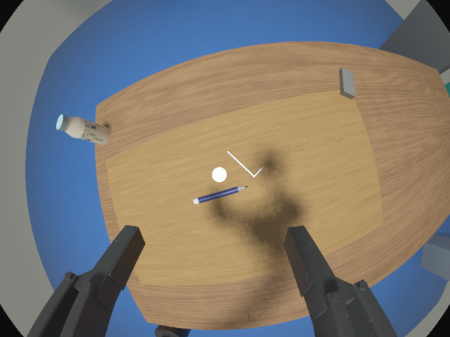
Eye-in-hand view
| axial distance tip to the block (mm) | 219 |
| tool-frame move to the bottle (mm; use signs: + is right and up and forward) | -274, 60, 177 |
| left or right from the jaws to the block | right |
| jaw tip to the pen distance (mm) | 176 |
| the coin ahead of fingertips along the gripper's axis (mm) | 184 |
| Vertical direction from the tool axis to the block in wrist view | up |
